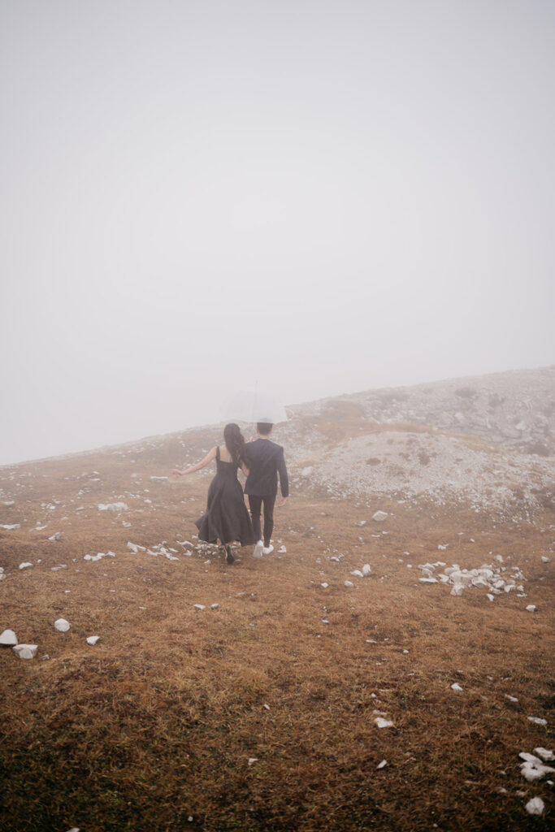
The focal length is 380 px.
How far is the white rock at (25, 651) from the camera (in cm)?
533.2
